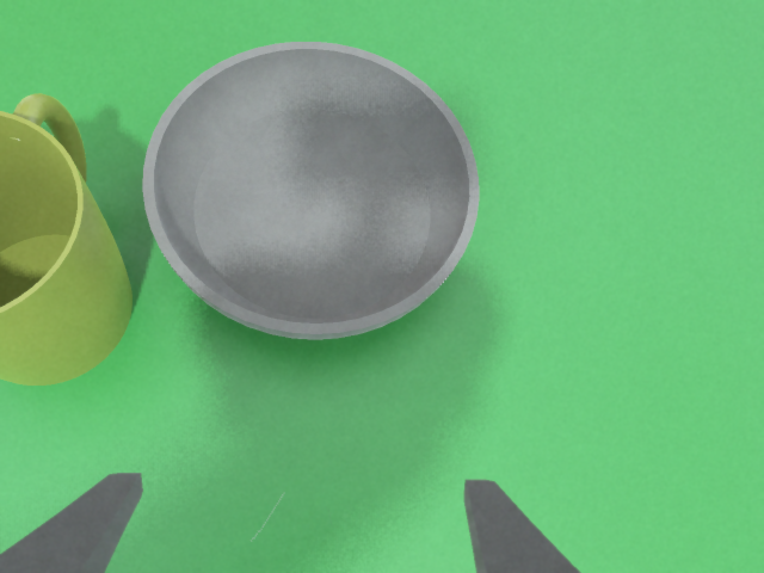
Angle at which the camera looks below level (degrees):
67
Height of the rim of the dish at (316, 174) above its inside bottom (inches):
1.2
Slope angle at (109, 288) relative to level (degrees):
88
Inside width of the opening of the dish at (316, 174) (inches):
5.5
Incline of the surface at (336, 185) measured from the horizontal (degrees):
0
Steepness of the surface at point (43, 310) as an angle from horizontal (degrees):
90
